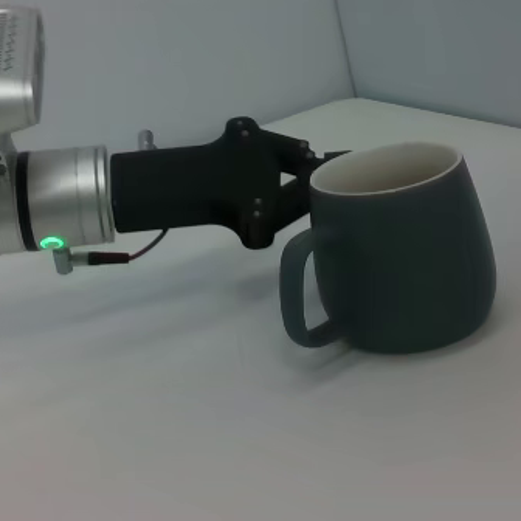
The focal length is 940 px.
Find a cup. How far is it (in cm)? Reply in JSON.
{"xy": [397, 234], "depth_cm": 45.5}
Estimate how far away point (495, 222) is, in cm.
60.8
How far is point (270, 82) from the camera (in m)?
0.977
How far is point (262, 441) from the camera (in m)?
0.426
